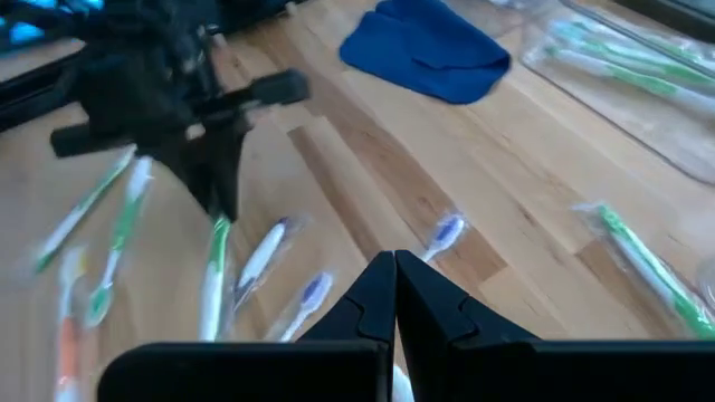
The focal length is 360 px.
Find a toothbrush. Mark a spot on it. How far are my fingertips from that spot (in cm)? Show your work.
Where the fingertips would meet: pixel (400, 262), depth ≈ 10.9 cm
Toothbrush: pixel (65, 227), depth ≈ 33.4 cm
Ahead = object depth − fingertip depth = 33.4 − 10.9 = 22.5 cm
Right of the fingertips ≈ -29.0 cm
Down from the fingertips ≈ 0.6 cm
Straight-line distance = √(ahead² + right² + down²) = √(22.5² + (-29.0)² + 0.6²) = 36.7 cm
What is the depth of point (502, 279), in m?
0.263
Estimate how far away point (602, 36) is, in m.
0.370
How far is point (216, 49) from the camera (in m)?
0.471
